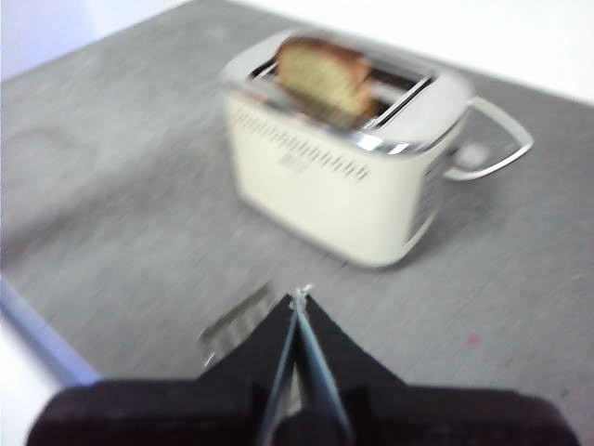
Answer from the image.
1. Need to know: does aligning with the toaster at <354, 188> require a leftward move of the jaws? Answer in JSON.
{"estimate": false}
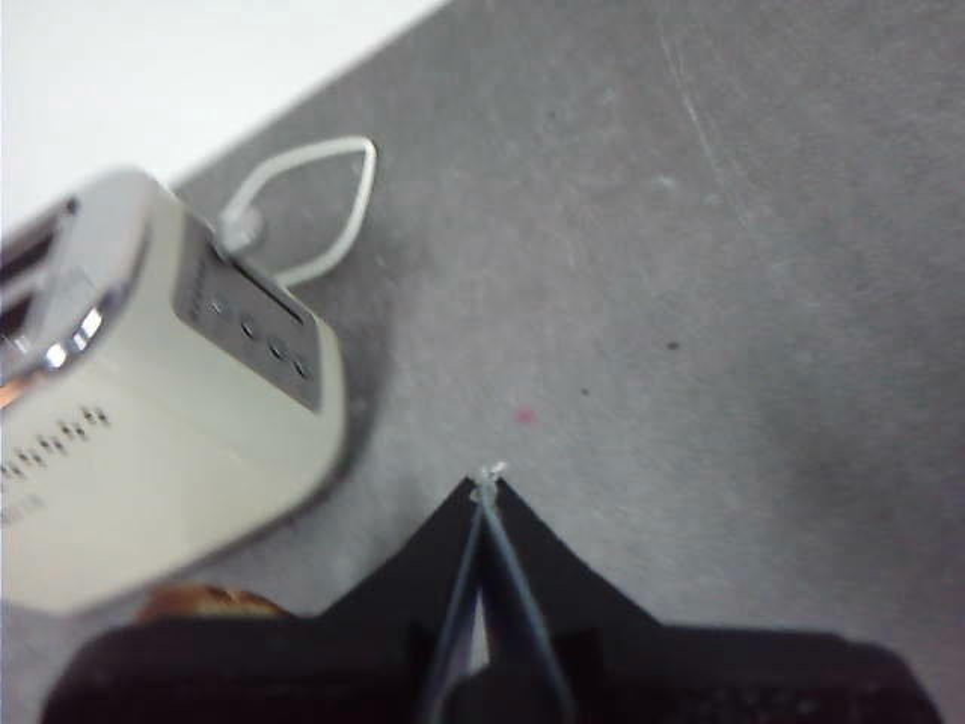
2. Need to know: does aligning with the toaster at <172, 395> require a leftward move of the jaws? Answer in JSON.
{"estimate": true}
